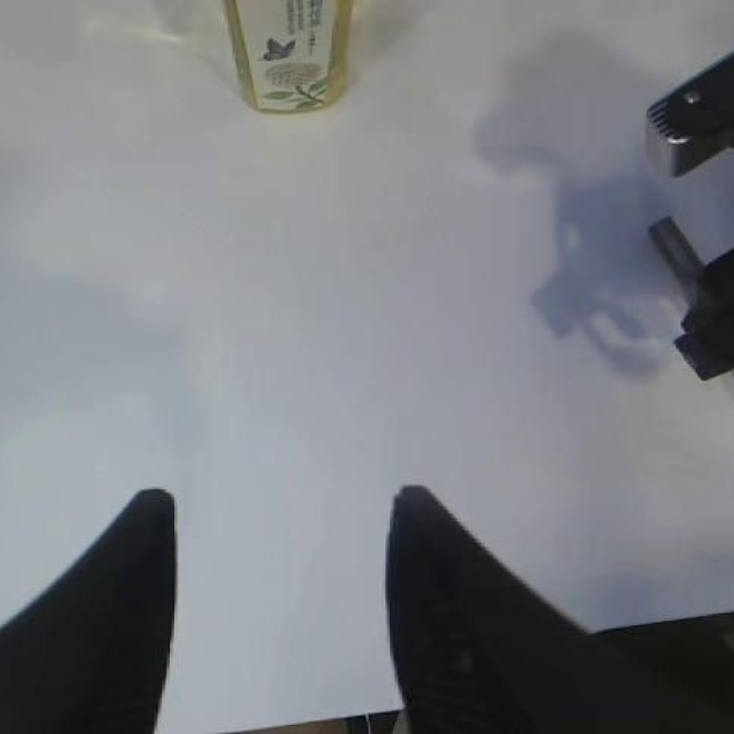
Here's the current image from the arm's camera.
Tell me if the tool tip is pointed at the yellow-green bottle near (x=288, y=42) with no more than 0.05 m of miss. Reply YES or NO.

NO

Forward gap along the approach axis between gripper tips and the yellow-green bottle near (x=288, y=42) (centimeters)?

27.9 cm

